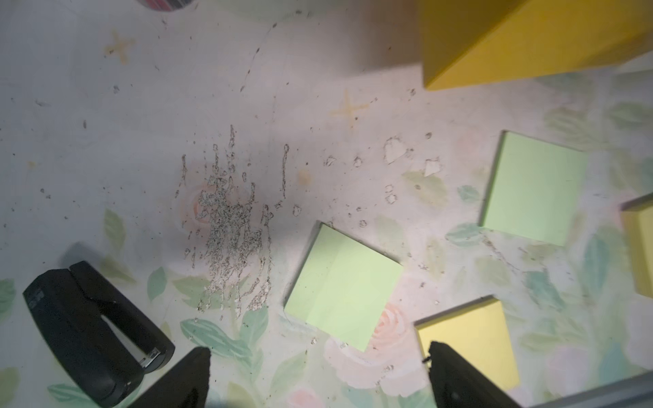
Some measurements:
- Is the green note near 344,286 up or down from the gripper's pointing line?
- Down
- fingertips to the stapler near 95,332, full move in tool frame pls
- 16.3 centimetres left, then 5.5 centimetres down, then 5.1 centimetres forward
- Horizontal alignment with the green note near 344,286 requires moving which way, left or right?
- Right
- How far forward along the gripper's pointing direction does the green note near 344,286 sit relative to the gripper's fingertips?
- 8.8 centimetres
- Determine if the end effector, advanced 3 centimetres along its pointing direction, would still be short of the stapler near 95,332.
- Yes
